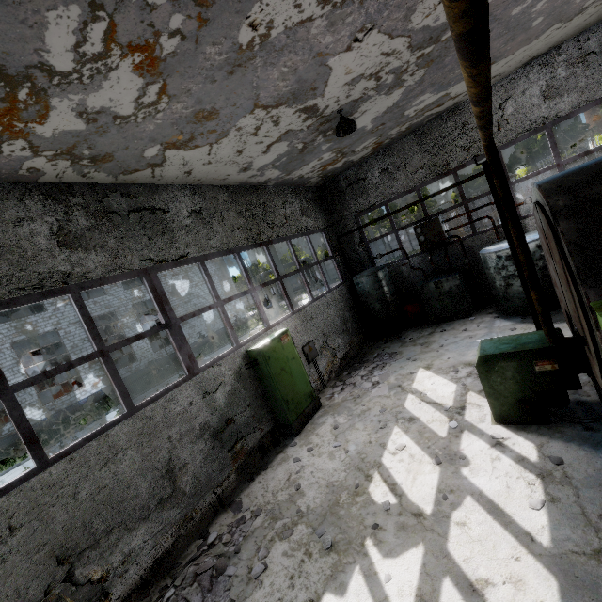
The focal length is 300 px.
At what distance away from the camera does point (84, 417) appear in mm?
20344

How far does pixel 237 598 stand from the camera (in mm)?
4168

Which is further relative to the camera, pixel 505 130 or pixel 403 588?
pixel 505 130

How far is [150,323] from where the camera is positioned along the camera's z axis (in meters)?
35.1

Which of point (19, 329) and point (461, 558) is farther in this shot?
point (19, 329)

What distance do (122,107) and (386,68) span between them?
493 cm

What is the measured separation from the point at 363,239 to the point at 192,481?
10585 mm

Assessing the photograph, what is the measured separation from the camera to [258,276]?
38.6 metres

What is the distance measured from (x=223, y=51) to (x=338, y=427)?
7.40 meters

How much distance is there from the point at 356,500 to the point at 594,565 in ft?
9.48

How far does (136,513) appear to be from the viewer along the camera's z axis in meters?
5.00

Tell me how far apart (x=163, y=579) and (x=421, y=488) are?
14.8 ft

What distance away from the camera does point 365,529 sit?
4.42 meters

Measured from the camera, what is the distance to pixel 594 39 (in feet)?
26.3

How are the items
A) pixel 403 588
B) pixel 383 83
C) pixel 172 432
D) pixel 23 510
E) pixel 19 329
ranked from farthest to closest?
pixel 19 329, pixel 383 83, pixel 172 432, pixel 23 510, pixel 403 588

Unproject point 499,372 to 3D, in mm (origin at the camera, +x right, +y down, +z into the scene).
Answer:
(3369, 1208, 5121)

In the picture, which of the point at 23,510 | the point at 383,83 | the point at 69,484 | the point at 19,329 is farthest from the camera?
the point at 19,329

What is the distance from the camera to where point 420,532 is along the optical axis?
4.04m

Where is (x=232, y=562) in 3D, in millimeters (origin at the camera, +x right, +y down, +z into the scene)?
(-1081, 4139, 4773)

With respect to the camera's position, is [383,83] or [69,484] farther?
[383,83]

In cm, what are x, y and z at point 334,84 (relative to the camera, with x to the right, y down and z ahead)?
(64, -418, 580)

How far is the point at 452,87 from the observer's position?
8.28 meters

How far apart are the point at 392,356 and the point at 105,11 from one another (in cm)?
992
